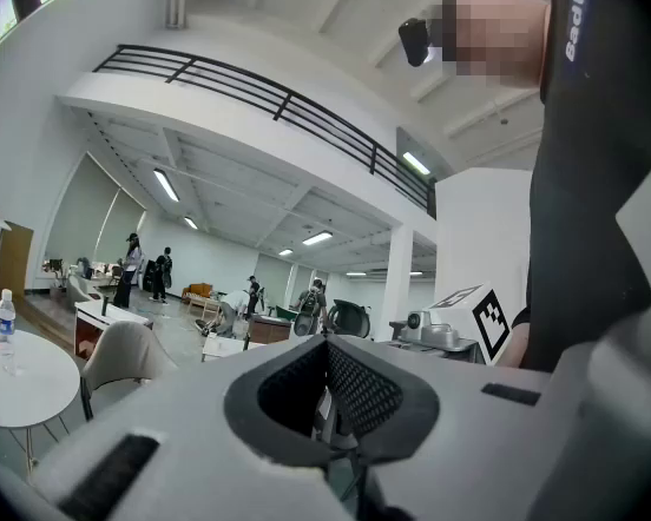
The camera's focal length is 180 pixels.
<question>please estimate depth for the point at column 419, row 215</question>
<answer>8.6 ft</answer>
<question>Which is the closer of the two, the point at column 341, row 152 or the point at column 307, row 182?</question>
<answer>The point at column 307, row 182</answer>
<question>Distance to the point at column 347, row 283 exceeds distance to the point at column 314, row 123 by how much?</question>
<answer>10.5 ft</answer>
